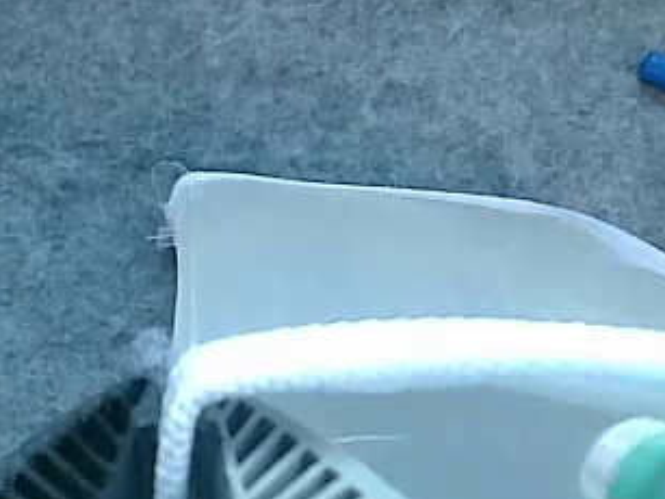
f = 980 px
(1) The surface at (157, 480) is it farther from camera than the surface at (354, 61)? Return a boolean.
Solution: False
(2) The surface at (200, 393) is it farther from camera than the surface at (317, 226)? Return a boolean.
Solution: False
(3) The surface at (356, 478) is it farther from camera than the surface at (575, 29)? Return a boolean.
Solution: False
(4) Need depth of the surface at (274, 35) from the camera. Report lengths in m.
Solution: 0.317 metres.
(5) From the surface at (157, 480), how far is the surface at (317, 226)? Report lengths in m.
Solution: 0.179 metres.
